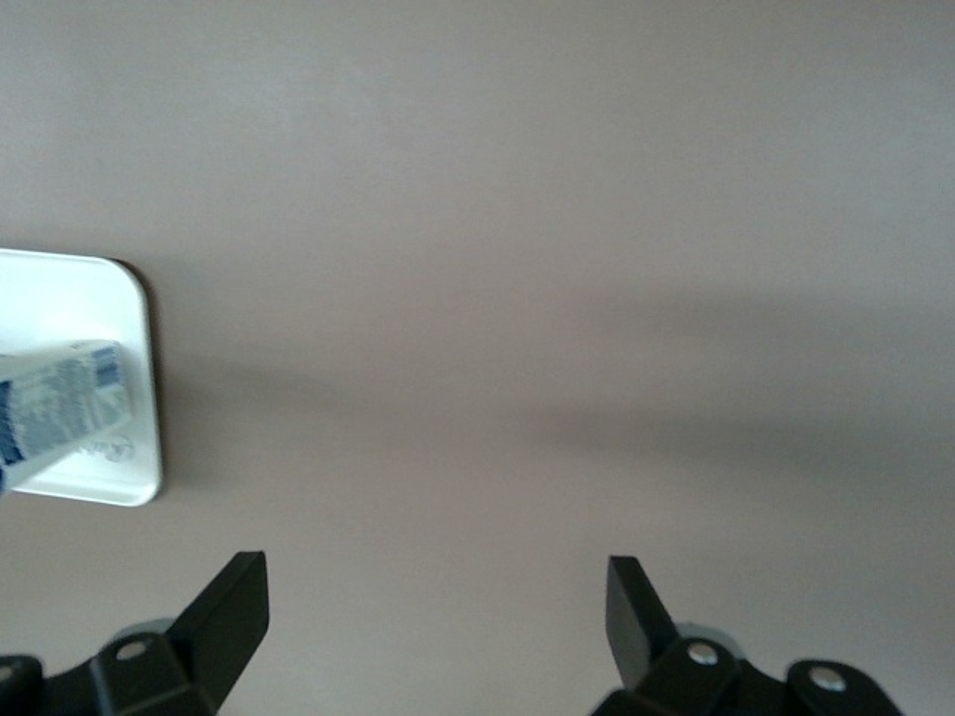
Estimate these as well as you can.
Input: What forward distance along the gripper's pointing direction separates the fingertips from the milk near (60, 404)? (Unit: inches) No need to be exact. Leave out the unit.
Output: 11
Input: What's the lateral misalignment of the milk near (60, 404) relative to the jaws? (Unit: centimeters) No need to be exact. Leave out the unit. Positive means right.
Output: -31
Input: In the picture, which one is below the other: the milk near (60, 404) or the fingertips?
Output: the fingertips
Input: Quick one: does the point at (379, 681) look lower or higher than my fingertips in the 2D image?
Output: lower
